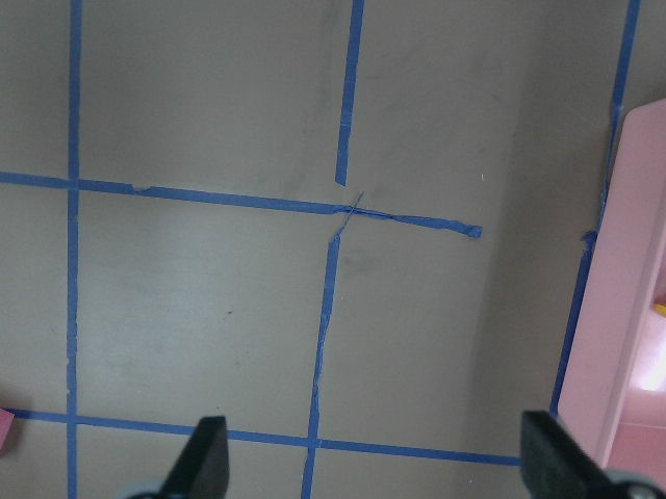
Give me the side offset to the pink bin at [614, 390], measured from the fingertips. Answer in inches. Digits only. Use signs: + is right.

8.1

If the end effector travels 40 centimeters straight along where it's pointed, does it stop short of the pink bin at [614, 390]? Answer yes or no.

no

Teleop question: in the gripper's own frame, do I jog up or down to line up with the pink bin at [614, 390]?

down

